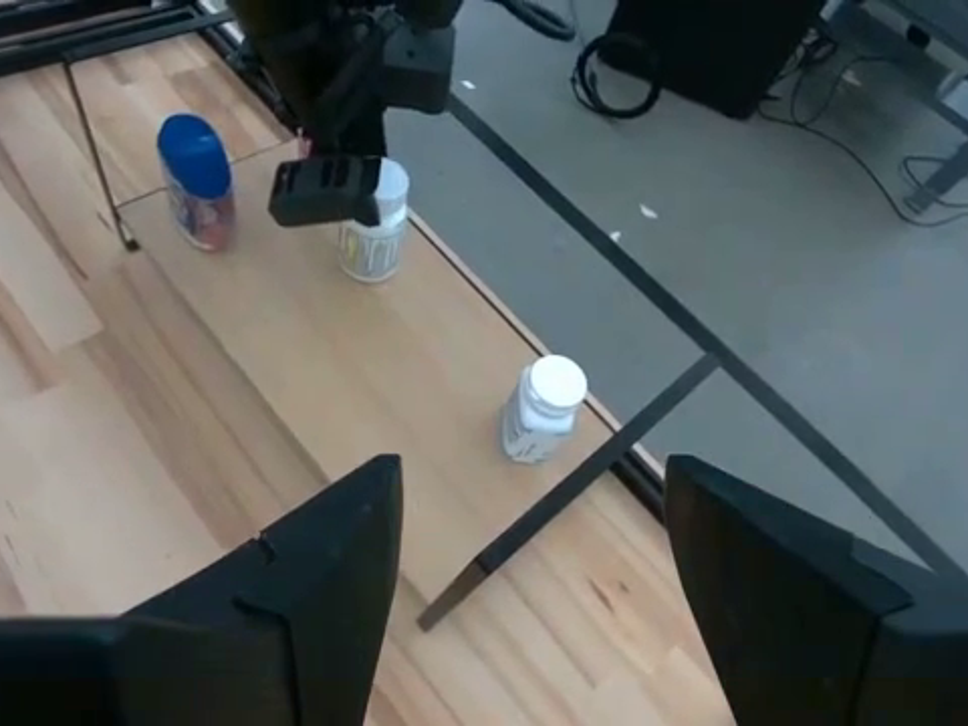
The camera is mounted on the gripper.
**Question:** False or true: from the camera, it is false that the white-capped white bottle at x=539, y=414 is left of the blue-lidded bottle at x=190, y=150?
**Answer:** True

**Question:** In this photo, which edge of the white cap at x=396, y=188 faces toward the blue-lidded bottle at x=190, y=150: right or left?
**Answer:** Left

